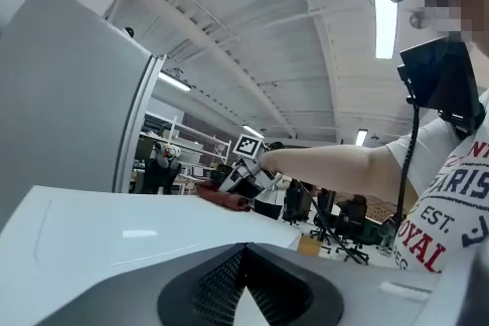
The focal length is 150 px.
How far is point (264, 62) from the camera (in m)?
2.173
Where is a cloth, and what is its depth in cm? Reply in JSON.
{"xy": [205, 190], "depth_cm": 42.1}
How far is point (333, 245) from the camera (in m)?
2.784
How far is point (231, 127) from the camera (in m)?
4.829
